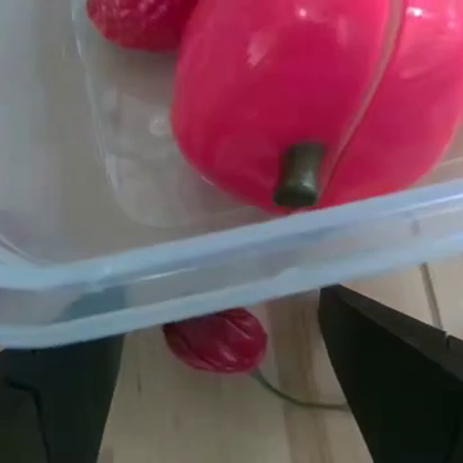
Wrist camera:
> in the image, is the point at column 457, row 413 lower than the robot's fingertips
Yes.
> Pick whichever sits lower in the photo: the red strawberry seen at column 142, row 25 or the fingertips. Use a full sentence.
The fingertips are lower in the photo.
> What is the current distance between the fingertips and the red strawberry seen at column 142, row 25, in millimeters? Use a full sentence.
Measured from the fingertips, the red strawberry seen at column 142, row 25 is 74 millimeters away.
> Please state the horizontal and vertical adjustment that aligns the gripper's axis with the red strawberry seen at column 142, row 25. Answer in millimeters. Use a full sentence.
The in-plane displacement from the gripper axis to the red strawberry seen at column 142, row 25 amounts to 24 millimeters to the left and 67 millimeters up.
